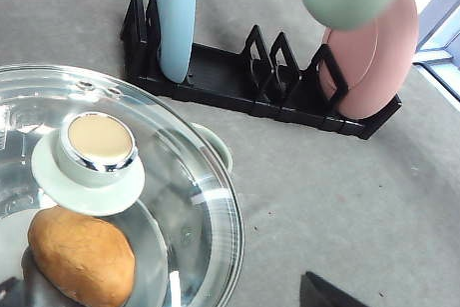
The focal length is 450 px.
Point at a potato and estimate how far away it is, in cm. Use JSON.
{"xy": [83, 258], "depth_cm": 32.5}
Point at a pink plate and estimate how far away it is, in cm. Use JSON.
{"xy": [380, 52], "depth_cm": 59.7}
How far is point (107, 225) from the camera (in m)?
0.347
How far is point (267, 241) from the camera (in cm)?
53.4
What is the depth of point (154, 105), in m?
0.387
